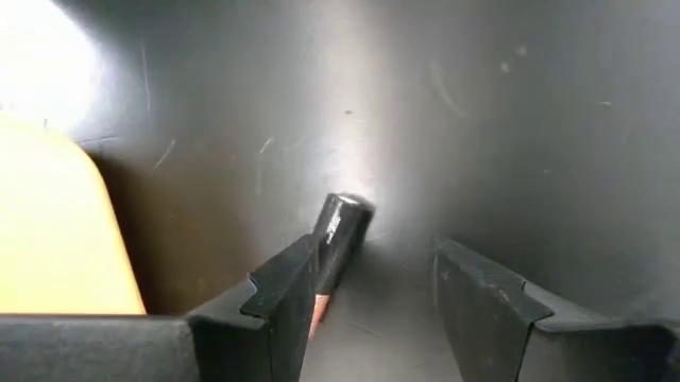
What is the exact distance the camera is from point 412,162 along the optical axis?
0.132 meters

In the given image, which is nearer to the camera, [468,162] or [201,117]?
[468,162]

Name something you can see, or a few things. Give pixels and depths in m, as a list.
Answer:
- dark battery (340,230): 0.119 m

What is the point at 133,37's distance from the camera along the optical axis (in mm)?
176

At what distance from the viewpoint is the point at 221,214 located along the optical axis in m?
0.153

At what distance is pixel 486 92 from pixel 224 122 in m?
0.111

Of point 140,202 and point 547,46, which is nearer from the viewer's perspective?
point 547,46

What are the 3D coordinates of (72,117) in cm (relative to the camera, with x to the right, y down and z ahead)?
(-14.5, -4.2, 18.3)

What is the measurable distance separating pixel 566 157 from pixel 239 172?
0.128m

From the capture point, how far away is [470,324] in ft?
0.258

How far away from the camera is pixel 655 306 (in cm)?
10.8

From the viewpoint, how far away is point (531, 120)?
12.2 centimetres

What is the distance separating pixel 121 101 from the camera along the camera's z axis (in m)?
0.174

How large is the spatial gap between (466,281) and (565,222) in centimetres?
6.1

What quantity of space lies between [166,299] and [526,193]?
158 millimetres

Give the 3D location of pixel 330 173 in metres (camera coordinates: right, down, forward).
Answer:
(-0.005, -0.009, 0.140)

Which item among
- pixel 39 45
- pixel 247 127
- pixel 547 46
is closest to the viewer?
pixel 547 46

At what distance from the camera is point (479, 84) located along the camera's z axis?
12.7 cm
